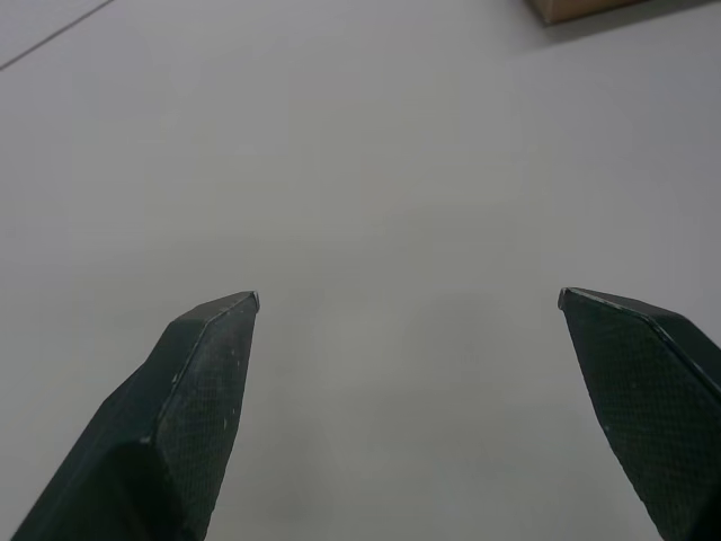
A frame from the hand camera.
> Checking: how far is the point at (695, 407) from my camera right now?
Approximately 6.0 centimetres
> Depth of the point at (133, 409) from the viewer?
Approximately 5.8 centimetres
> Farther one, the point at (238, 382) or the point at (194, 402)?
The point at (238, 382)
